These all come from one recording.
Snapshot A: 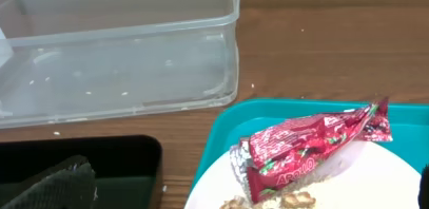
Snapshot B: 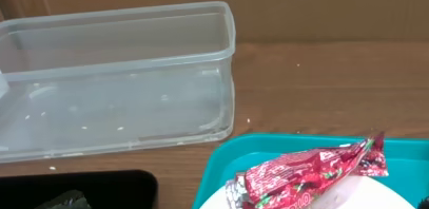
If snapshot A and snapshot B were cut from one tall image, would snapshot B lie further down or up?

up

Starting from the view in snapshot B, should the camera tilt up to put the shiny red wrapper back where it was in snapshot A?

no

